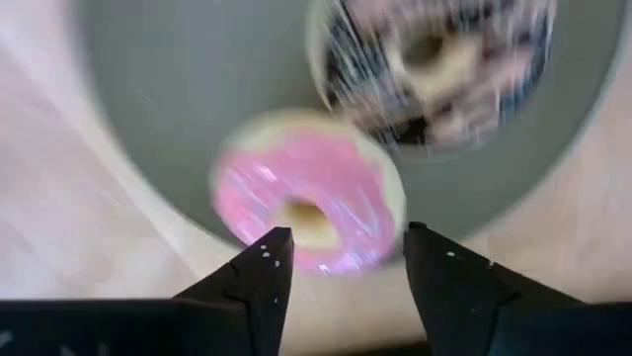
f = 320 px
- If I drew a straight line from the grey plate seen at [178, 89] to the point at [596, 146], how long would it be, in mm? Just the number.
= 194
- From the point at [231, 29], how far is the pink donut seen at [307, 193], in mm? Just the number.
= 71
- Range to the pink donut seen at [307, 193], in mm? Just the number.
= 126
- What depth does the camera see the grey plate seen at [178, 89] at, in mm? Just the number.
= 139
- Can you tell how far the point at [231, 29] is from the camera, in mm? Just the number.
= 125
- How far away does the point at [450, 206] sit from the point where this was shot, in mm? Just the number.
= 160
- How far does the camera sit from the point at [596, 146], in mm? Just the number.
= 149
- between the point at [358, 124] and the point at [251, 270] which is further from camera
= point at [358, 124]
